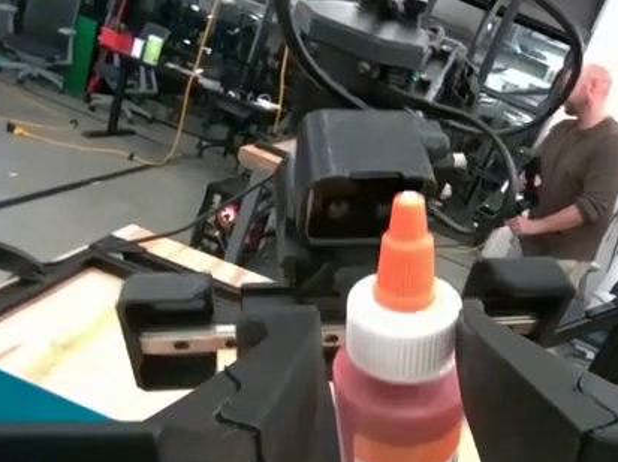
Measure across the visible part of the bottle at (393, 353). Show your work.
Real size ≈ 2.6 cm
Edges: (339, 355), (453, 352)
Size in pixels = √((453 − 339)² + (355 − 352)²) = 114 px
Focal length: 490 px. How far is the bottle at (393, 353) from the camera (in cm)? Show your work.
Distance from the camera = focal length × real size ÷ size in pixels = 490 × 2.6 ÷ 114 = 11.2 cm
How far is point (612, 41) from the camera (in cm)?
371.0
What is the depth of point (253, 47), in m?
3.918
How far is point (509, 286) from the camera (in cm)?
20.0
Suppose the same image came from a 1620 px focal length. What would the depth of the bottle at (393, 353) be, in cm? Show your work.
Distance from the camera = focal length × real size ÷ size in pixels = 1620 × 2.6 ÷ 114 = 36.9 cm
